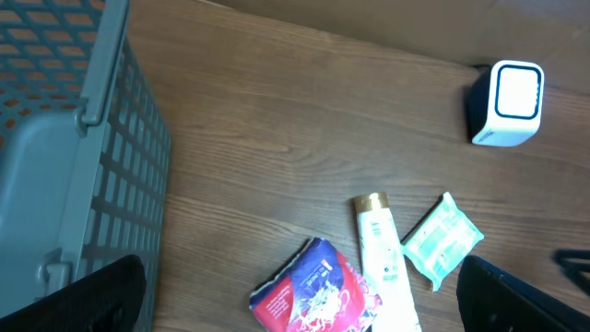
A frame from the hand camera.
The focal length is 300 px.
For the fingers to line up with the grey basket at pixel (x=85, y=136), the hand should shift 15 cm to the left.
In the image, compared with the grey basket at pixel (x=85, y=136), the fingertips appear lower.
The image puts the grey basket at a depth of 21 cm.
